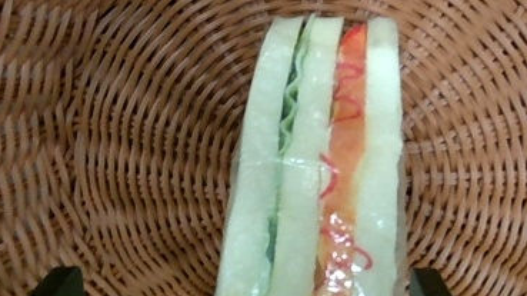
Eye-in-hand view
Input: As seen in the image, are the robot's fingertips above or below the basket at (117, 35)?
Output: below
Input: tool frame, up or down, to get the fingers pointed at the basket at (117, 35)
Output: up
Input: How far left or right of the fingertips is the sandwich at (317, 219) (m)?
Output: 0.020 m right
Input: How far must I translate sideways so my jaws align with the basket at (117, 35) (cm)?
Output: 6.0 cm left
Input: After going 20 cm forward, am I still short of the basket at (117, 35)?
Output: no
